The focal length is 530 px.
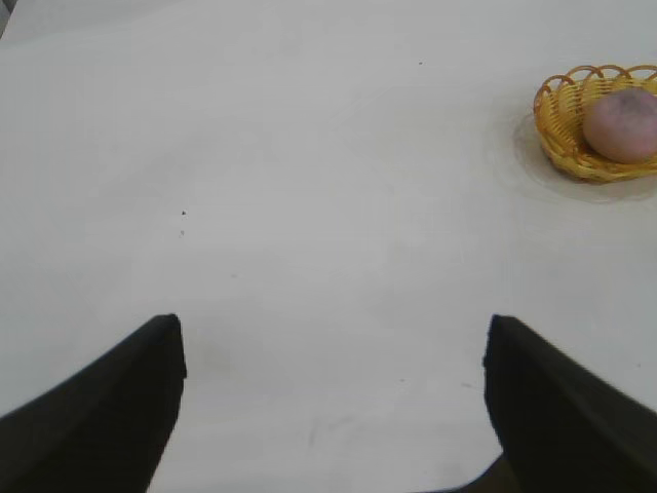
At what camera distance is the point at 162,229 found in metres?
0.424

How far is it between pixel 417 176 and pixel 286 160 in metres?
0.115

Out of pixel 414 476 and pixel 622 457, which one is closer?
pixel 622 457

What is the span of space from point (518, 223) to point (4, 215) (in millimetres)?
415

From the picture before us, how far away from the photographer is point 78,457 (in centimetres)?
6.8

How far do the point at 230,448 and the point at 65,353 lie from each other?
0.133 m

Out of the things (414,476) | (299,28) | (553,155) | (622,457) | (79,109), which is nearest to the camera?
(622,457)

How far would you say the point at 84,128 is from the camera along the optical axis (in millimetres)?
486

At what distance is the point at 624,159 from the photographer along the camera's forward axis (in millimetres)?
431

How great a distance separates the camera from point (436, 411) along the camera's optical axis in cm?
34.6

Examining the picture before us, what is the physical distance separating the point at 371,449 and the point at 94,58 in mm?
463

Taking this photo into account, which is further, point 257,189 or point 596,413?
point 257,189

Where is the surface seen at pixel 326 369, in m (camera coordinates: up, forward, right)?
(-0.093, 0.361, -0.006)

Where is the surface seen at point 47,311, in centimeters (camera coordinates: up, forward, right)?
(-5.6, 38.1, -20.5)

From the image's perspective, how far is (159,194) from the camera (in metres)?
0.445

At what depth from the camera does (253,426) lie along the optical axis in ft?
1.110

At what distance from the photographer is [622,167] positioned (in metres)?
0.434

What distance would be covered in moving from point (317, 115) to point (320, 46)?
0.105 m

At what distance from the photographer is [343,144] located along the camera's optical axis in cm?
48.3

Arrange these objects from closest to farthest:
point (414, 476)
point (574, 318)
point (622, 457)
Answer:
point (622, 457) < point (414, 476) < point (574, 318)

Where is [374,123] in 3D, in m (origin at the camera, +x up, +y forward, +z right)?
(0.102, 0.499, 0.037)

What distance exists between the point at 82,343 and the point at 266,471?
0.510ft

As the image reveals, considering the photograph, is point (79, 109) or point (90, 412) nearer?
point (90, 412)
